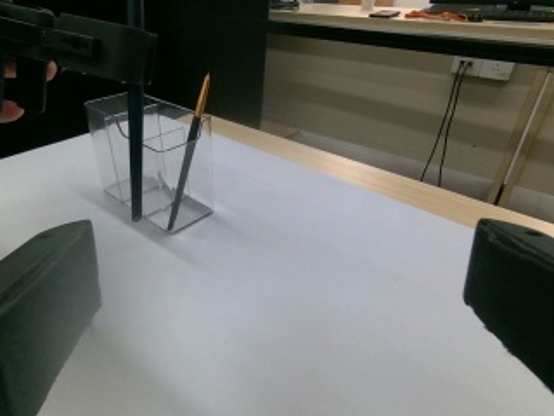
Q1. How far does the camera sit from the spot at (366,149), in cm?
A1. 161.0 cm

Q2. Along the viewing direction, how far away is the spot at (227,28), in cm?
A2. 113.3 cm

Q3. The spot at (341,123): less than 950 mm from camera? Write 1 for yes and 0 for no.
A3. 0

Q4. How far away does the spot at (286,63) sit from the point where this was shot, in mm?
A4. 1647 mm

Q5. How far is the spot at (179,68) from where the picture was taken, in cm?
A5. 103.1 cm

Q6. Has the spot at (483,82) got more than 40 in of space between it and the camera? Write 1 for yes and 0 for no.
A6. 1

